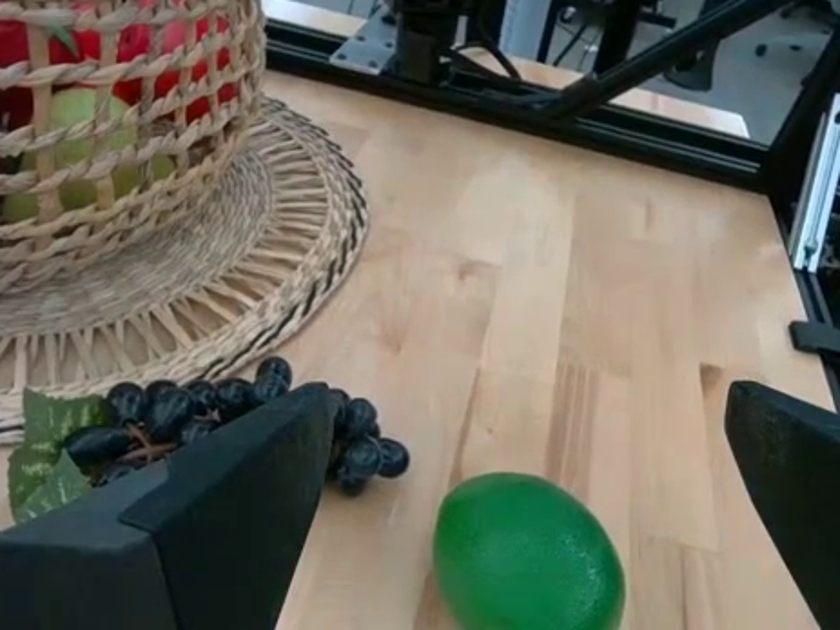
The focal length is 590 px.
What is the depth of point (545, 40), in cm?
164.3
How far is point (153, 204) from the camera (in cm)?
30.0
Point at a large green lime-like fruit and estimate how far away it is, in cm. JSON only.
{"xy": [528, 569], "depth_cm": 21.3}
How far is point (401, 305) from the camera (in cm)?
37.4
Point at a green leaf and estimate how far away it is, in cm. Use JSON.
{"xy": [64, 485], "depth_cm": 21.1}
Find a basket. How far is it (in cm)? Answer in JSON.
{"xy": [77, 82], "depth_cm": 23.2}
